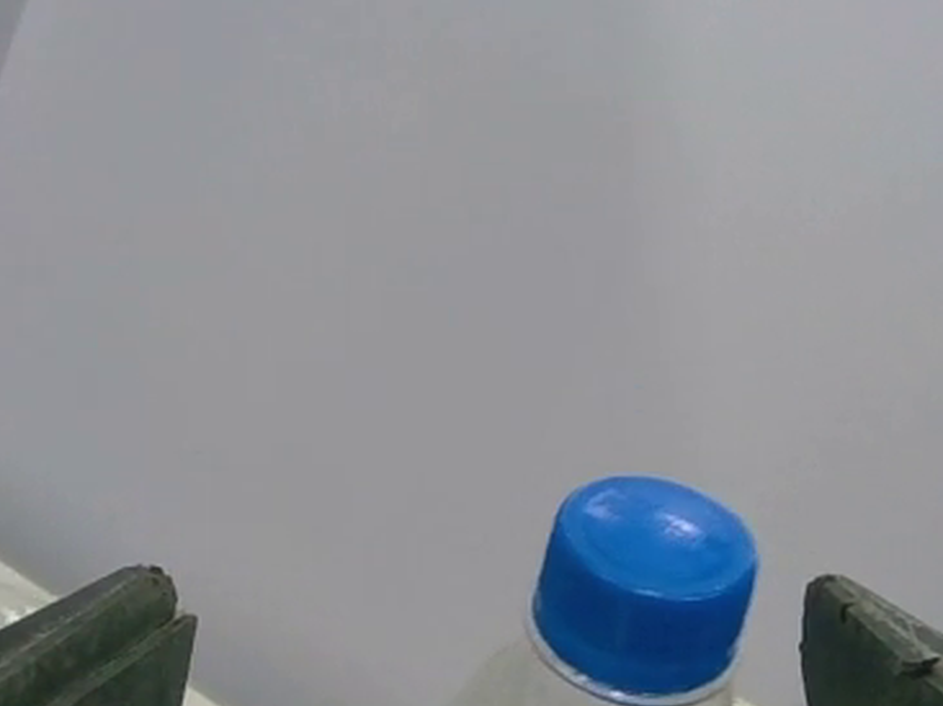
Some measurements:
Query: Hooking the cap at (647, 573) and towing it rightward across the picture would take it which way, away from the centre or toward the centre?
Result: Away from the centre
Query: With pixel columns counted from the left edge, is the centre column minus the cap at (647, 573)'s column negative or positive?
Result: Negative
